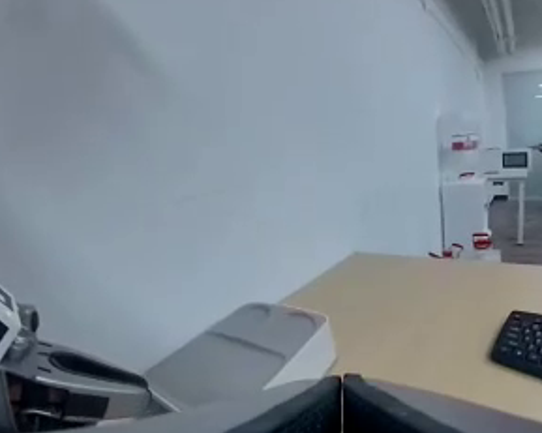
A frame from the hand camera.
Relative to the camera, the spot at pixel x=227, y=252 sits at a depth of 24.8 inches.
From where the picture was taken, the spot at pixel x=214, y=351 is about 16.5 inches away.
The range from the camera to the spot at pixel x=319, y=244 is 33.0 inches.
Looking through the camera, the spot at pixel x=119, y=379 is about 9.7 inches away.
